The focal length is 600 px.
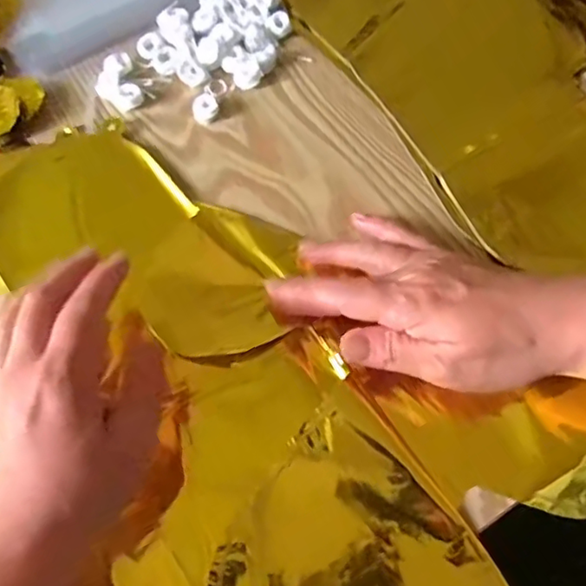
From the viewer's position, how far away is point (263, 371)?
0.34 meters

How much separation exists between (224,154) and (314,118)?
70mm

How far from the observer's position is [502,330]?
11.20 inches

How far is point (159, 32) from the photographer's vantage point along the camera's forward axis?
1.516 ft

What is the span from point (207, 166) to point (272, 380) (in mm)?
160

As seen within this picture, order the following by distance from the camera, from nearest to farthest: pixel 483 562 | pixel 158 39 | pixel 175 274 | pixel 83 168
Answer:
pixel 483 562, pixel 175 274, pixel 83 168, pixel 158 39

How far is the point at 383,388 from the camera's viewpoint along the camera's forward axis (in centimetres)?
32.7

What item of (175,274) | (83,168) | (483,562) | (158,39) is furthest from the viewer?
(158,39)

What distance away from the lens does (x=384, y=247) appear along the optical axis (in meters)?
0.34

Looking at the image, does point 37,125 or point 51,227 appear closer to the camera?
point 51,227

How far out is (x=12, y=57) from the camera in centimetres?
45.7

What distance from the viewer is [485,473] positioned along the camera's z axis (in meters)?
0.30

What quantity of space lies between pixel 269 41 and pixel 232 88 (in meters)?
0.05

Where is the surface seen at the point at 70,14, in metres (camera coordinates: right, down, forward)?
(-0.175, -0.219, 0.473)

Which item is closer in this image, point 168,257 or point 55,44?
point 168,257

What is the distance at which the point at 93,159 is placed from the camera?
41.0 cm

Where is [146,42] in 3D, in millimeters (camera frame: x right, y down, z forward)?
(-111, -190, 457)

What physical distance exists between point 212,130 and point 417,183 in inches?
5.86

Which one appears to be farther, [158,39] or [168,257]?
[158,39]

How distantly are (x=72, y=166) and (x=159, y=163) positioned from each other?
0.06 metres

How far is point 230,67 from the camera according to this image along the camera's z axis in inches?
17.50

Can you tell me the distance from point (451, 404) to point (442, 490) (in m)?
0.04

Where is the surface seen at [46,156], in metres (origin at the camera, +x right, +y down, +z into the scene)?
(-0.171, -0.094, 0.416)
